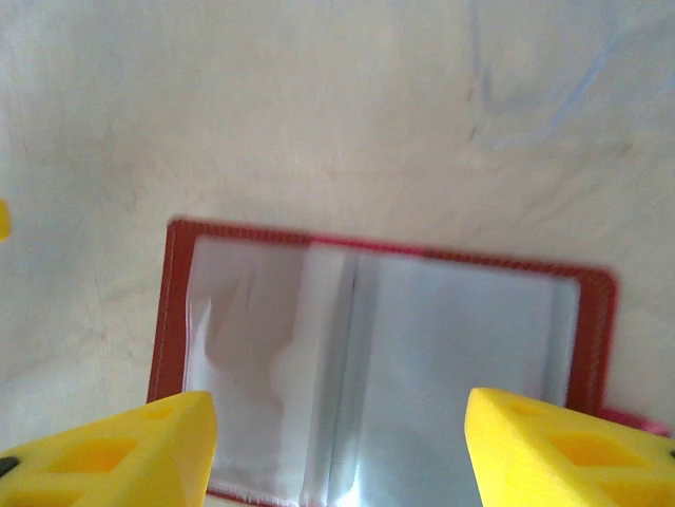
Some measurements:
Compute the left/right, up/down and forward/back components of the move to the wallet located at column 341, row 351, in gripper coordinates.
0.1 inches to the right, 1.0 inches down, 2.1 inches forward.
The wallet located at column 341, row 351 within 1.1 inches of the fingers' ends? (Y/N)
N.
